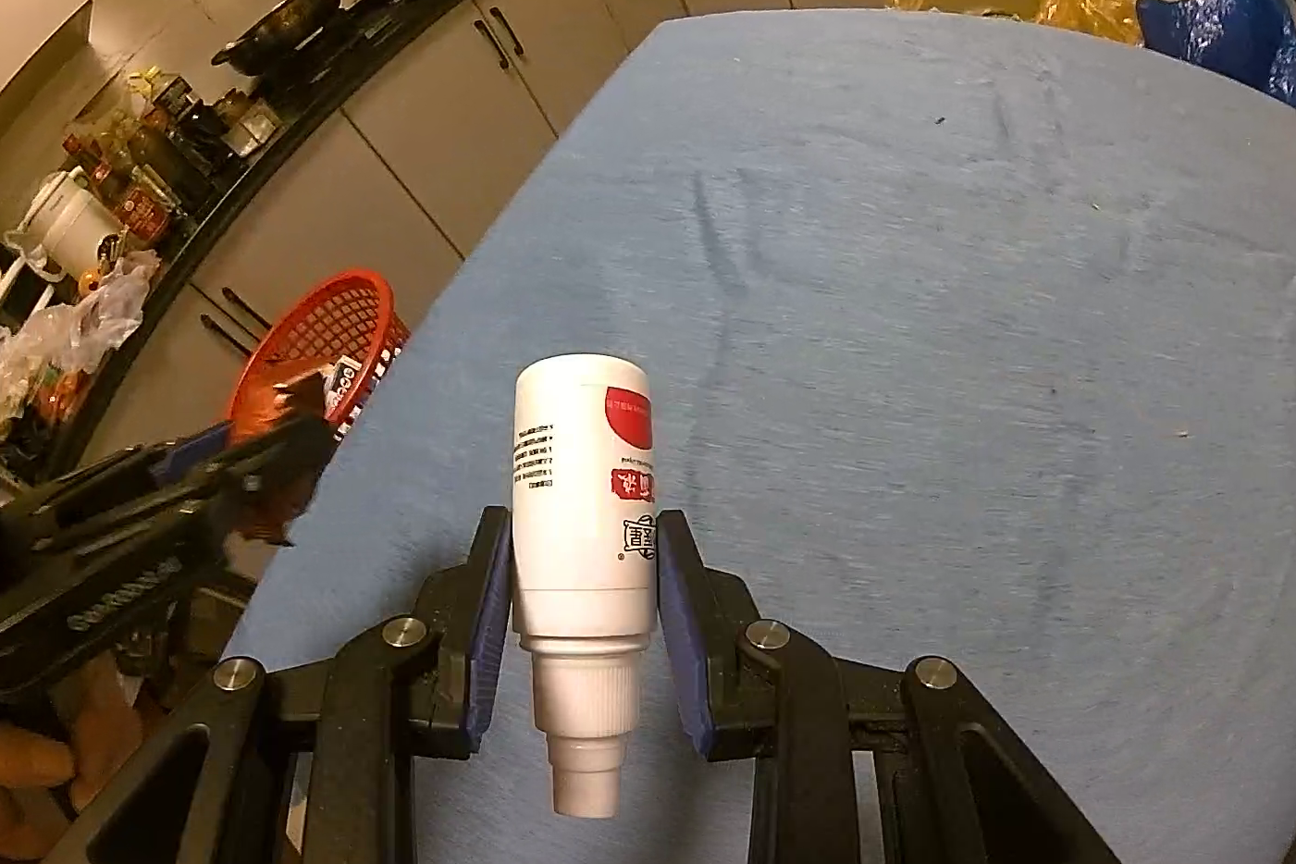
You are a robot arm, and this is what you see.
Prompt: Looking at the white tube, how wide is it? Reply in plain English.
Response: To fit around the white tube, the fingers should spread 2.7 centimeters.

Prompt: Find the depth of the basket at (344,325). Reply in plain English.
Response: The z-distance from the camera to the basket at (344,325) is 51.6 centimeters.

